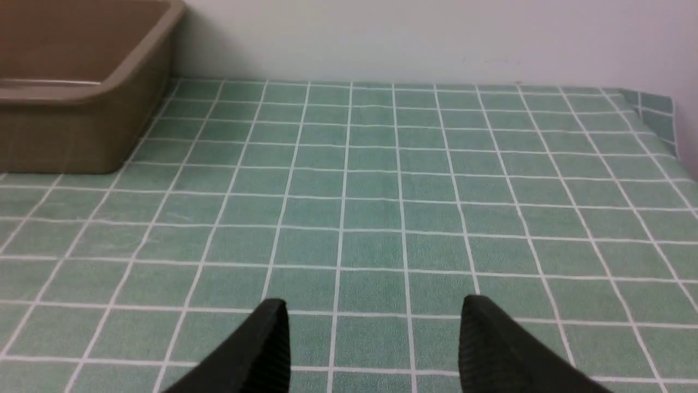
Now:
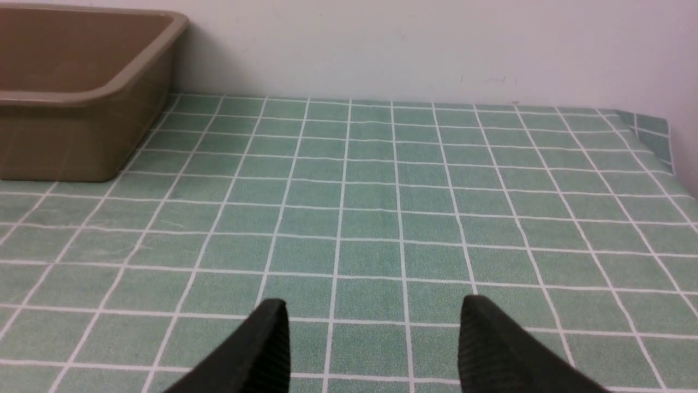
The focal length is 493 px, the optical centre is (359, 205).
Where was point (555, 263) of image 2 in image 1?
[555, 252]
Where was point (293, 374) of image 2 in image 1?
[299, 368]
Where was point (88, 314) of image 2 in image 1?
[99, 309]
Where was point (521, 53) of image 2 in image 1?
[524, 33]
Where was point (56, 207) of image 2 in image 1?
[63, 200]
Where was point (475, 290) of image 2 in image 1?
[476, 281]
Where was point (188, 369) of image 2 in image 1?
[197, 364]
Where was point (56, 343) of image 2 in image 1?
[70, 339]
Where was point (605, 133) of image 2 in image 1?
[608, 114]
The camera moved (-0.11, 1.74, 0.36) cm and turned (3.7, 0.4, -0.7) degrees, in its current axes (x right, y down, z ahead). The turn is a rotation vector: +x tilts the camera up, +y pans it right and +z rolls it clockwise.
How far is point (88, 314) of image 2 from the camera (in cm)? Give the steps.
Same point in image 1: (99, 309)
Lens distortion: small
Without the rotation = (99, 309) rotated by (-3.7, -0.4, 0.7) degrees = (89, 340)
Shift in y = 340 - 314 = 26 px
Pixels from centre = 340 - 205 = 135 px
Depth = (focal length * move down - pixels from centre * move ahead) / shift = (493 * 1.74 - 135 * 0.36) / 26 = (857.82 - 48.6) / 26 = 809.22 / 26 = 31.1 cm
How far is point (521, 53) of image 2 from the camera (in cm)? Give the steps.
Same point in image 1: (524, 33)
Lens distortion: small
Without the rotation = (524, 33) rotated by (-3.7, -0.4, 0.7) degrees = (519, 70)
Shift in y = 70 - 53 = 17 px
Pixels from centre = 70 - 205 = -135 px
Depth = (focal length * move down - pixels from centre * move ahead) / shift = (493 * 1.74 - (-135) * 0.36) / 17 = (857.82 - (-48.6)) / 17 = 906.42 / 17 = 53.3 cm
